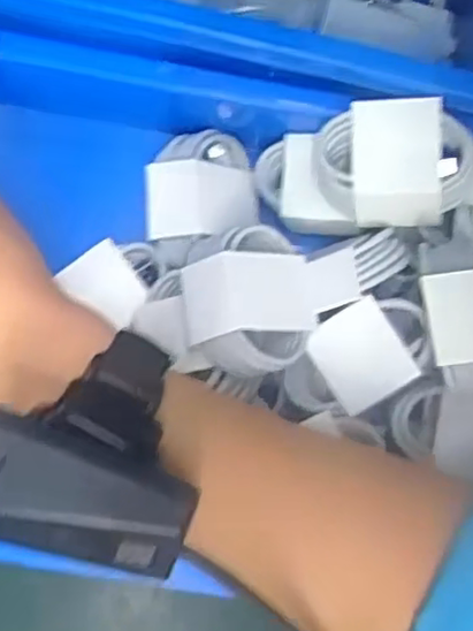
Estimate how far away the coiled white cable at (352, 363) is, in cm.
31.9
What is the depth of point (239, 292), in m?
0.303
